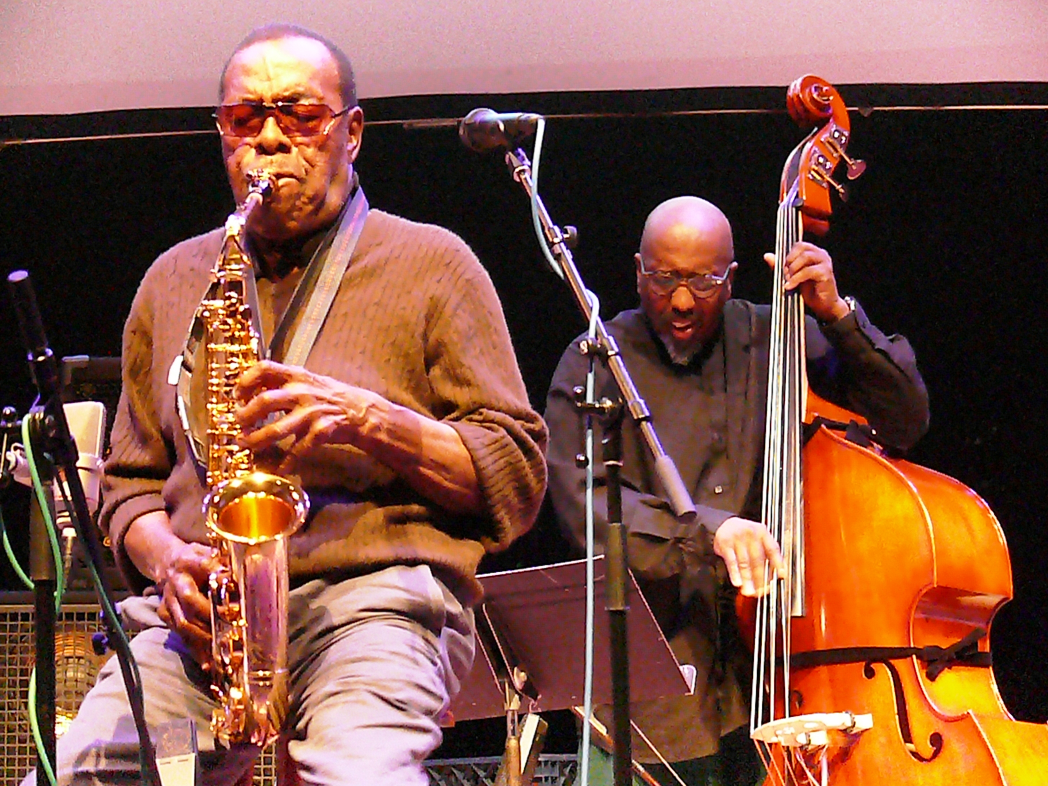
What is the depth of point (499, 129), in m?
5.15
